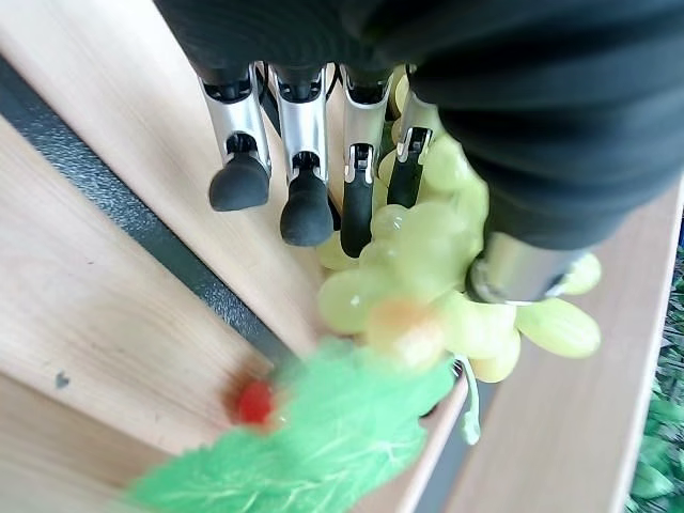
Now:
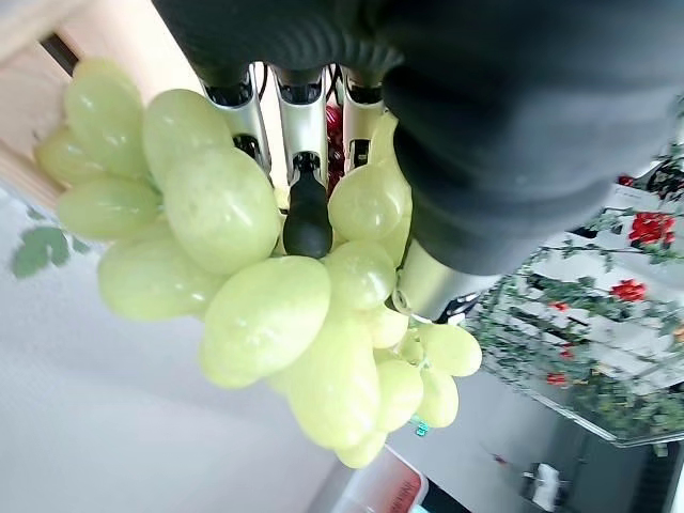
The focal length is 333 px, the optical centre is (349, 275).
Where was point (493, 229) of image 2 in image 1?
on the gripper
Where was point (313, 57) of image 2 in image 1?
on the gripper
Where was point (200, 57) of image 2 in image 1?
on the gripper
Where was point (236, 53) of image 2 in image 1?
on the gripper
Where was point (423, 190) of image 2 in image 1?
on the gripper
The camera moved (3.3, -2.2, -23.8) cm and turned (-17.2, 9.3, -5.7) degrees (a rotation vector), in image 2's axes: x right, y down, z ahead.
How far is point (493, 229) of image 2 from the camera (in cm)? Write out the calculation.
In image 1: it moves with the camera, so can't triangulate
Depth ≈ 6.3 cm
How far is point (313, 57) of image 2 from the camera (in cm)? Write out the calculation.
In image 1: it moves with the camera, so can't triangulate
Depth ≈ 7.1 cm
